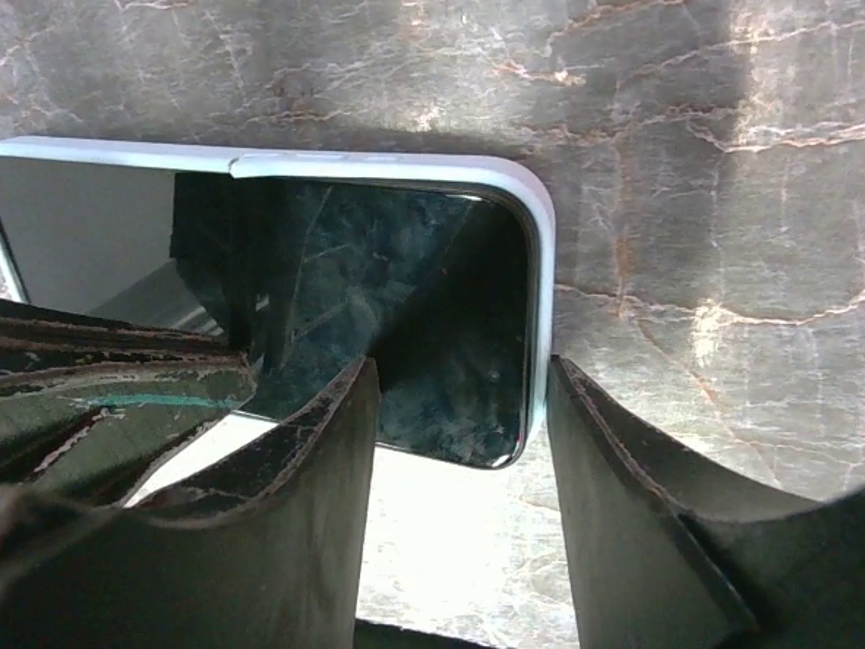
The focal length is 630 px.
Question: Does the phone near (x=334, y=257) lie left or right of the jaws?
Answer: left

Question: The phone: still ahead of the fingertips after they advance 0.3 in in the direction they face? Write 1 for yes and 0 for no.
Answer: 1

